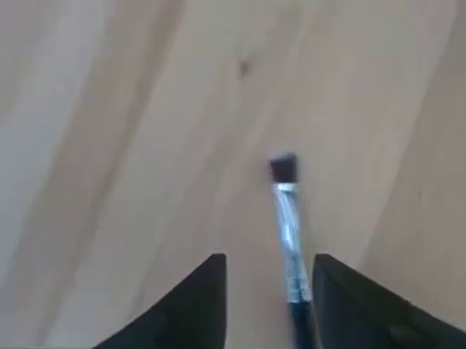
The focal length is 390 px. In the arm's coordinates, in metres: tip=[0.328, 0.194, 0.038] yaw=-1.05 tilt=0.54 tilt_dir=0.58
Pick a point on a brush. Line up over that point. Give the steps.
Brush: at (283, 162)
Spot straight below the gripper: (262, 283)
Error right in the picture ≈ 0.008 m
Error up in the picture ≈ 0.046 m
Picture right, in the arm's axes = (cos(yaw), sin(yaw)) = (cos(-1.05), sin(-1.05)) = (0.498, -0.867)
Picture up, in the arm's axes = (-sin(yaw), cos(yaw)) = (0.867, 0.498)
Move = error right × picture right + error up × picture up = 0.008 × (0.498, -0.867) + 0.046 × (0.867, 0.498) = (0.044, 0.016) m
Target = tip + move = (0.328, 0.194) + (0.044, 0.016) = (0.372, 0.210) m
Length of the move = √(0.044² + 0.016²) = 0.047 m
Lined up to begin with (within 0.02 m)? 0.047 ≥ 0.02, so no
